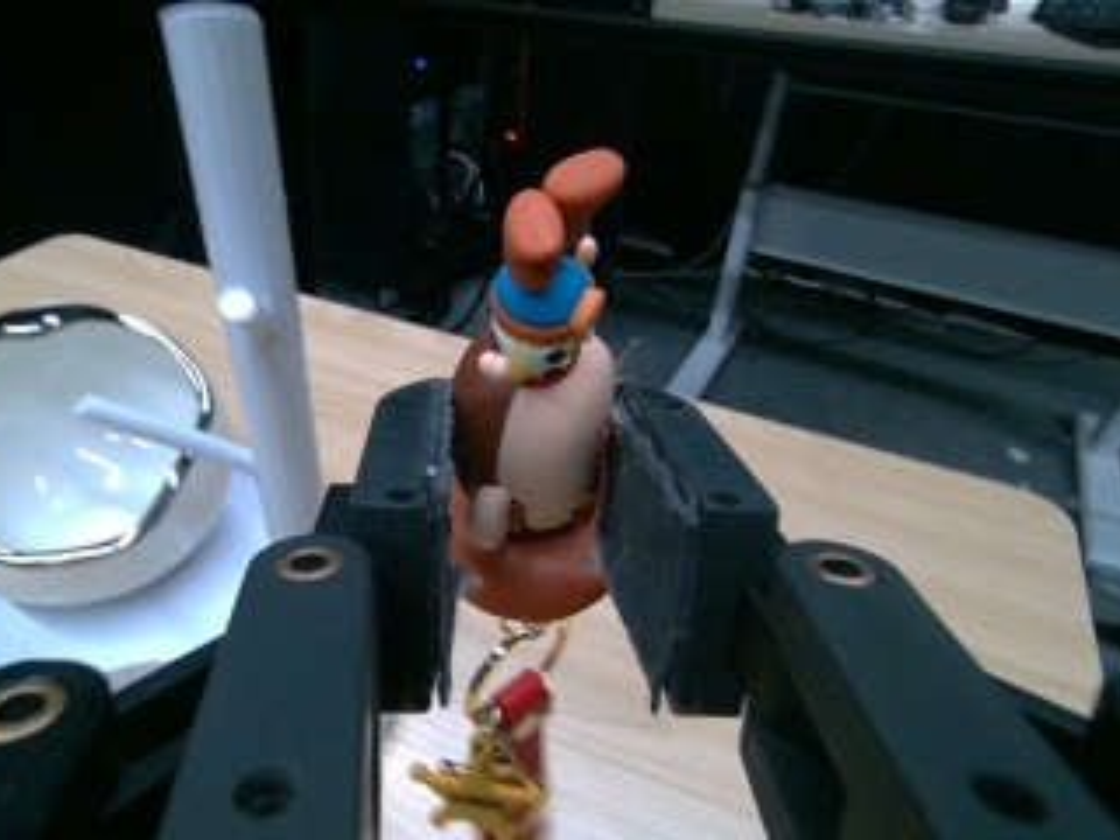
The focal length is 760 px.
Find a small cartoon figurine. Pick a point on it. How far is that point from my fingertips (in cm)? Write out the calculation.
Where the fingertips would meet: at (527, 463), depth: about 11.2 cm
Small cartoon figurine: at (533, 376), depth: about 9.2 cm
Ahead = object depth - fingertip depth = 9.2 - 11.2 = -2.0 cm
Right of the fingertips: about -0.1 cm
Down from the fingertips: about -1.2 cm
Total distance = sqrt(ahead^2 + right^2 + down^2) = sqrt((-2.0)^2 + (-0.1)^2 + (-1.2)^2) = 2.3 cm
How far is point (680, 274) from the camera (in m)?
1.96
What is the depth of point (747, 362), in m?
1.70
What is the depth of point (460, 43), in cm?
180.0
